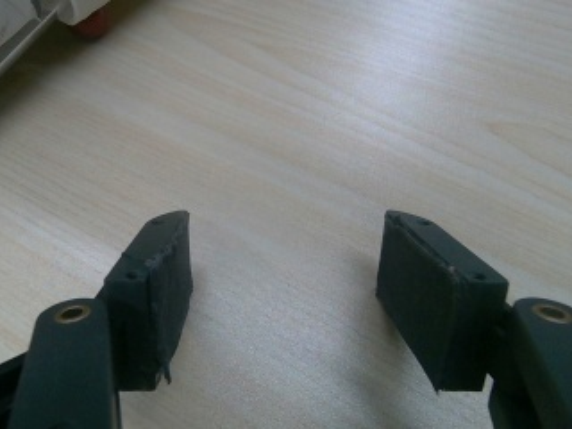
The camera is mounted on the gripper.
Operator: Which is farther away in this picture, the red knob at pixel (90,22) or pixel (299,252)?
Robot: The red knob at pixel (90,22)
Operator: Which is farther away in this picture, pixel (227,109) or pixel (386,376)?
Robot: Pixel (227,109)
Operator: Which is farther away in this picture, pixel (256,269) or pixel (288,145)?
Robot: Pixel (288,145)
Operator: does pixel (483,197) exceed 300mm in distance from the camera
Reply YES or NO.
Robot: NO
Operator: does pixel (344,151) exceed 60mm in distance from the camera
Reply YES or NO.
Robot: YES
